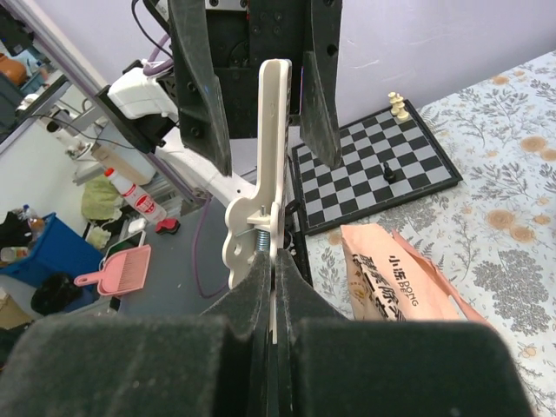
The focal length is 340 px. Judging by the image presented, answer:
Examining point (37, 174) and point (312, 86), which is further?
point (37, 174)

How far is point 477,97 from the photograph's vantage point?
0.76 m

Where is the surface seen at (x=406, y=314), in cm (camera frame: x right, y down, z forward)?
(14.3, 11.5, 37.9)

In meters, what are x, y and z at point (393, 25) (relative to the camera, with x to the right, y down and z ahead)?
(0.249, -0.401, 0.727)

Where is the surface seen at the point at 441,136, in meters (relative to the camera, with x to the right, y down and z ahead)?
(0.353, -0.163, 0.733)

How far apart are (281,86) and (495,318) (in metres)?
0.49

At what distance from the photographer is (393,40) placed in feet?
2.45

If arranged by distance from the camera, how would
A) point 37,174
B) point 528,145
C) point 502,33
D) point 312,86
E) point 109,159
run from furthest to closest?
1. point 37,174
2. point 109,159
3. point 502,33
4. point 528,145
5. point 312,86

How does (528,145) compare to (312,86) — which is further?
(528,145)

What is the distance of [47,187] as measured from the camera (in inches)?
101.27

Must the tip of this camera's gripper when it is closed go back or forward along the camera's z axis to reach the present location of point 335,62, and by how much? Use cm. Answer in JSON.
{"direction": "forward", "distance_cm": 7.1}

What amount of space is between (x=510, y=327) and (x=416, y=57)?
1.975 feet

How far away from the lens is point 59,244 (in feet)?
7.20

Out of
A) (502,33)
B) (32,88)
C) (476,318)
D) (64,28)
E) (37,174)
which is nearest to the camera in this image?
(476,318)

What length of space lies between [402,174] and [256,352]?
0.69m

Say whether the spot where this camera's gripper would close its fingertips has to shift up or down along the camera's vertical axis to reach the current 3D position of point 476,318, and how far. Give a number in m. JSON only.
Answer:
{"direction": "down", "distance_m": 0.097}

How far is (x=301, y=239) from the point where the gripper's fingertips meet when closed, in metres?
0.57

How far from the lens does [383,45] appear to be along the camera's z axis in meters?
0.75

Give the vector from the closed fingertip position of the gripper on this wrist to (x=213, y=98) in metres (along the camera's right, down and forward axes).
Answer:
(-0.036, -0.084, 0.046)

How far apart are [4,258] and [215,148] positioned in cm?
231.7

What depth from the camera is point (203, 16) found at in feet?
0.66

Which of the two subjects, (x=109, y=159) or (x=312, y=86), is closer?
(x=312, y=86)

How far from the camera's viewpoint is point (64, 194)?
2703mm

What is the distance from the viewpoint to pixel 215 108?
19.3 centimetres

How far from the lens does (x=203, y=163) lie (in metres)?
0.59

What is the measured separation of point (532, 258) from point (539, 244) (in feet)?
0.09

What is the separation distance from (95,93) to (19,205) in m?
2.10
